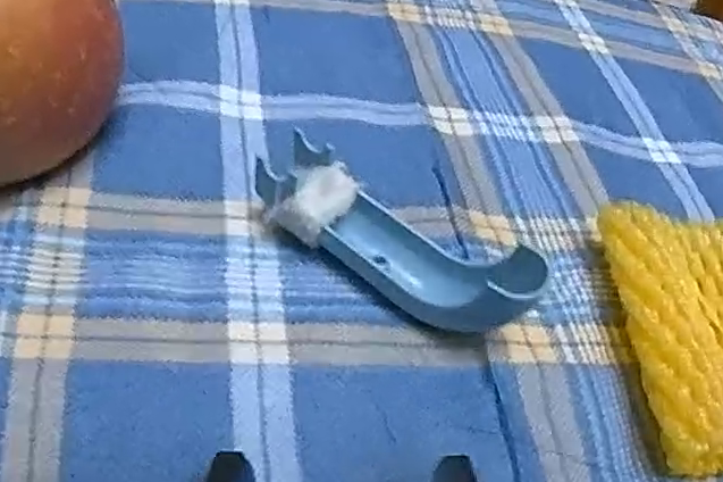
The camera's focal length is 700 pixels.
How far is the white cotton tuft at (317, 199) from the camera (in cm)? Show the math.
Physical size ≈ 2.1 cm
Edges: (288, 232), (345, 168)
Size in the image = √((345 − 288)² + (232 − 168)²) = 86 px
Depth = focal length × physical size / size in the image = 700 × 2.1 / 86 = 17.1 cm
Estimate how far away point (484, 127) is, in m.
0.219
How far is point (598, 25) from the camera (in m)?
0.290
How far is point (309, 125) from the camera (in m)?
0.202
